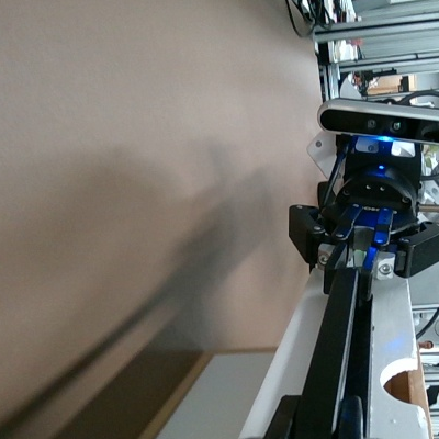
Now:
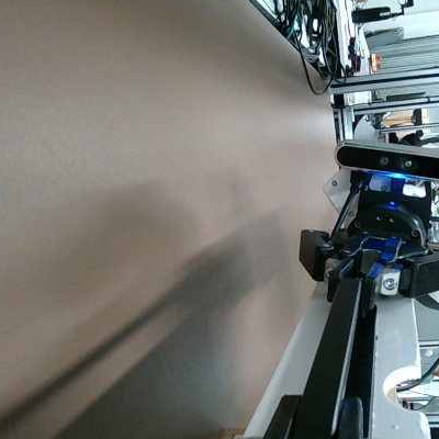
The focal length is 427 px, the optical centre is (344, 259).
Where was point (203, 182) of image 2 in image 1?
[173, 84]
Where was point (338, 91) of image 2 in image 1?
[323, 39]
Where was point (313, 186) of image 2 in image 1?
[297, 131]
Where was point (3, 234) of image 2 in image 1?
out of view
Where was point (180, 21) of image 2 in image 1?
out of view
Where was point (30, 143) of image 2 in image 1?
out of view
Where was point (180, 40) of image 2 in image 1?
out of view
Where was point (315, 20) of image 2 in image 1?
out of view
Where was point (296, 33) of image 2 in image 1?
out of view
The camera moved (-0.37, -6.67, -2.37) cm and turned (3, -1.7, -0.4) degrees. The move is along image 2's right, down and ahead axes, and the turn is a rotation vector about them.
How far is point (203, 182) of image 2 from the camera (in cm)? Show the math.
In image 1: (173, 84)
Lens distortion: small
With the camera's turn undone = (173, 84) rotated by (-3, 1.7, 0.4) degrees = (192, 110)
Disparity in y = 110 − 182 = -72 px
Pixels from centre = 110 − 259 = -149 px
Depth = (focal length × move down − pixels from centre × move ahead) / disparity = (427 × (-6.67) − (-149) × (-2.37)) / (-72) = (-2848.09 − 353.13) / (-72) = -3201.22 / (-72) = 44.5 cm
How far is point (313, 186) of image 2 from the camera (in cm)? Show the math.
In image 1: (297, 131)
Lens distortion: small
With the camera's turn undone = (297, 131) rotated by (-3, 1.7, 0.4) degrees = (311, 155)
Disparity in y = 155 − 186 = -31 px
Pixels from centre = 155 − 259 = -104 px
Depth = (focal length × move down − pixels from centre × move ahead) / disparity = (427 × (-6.67) − (-104) × (-2.37)) / (-31) = (-2848.09 − 246.48) / (-31) = -3094.57 / (-31) = 99.8 cm
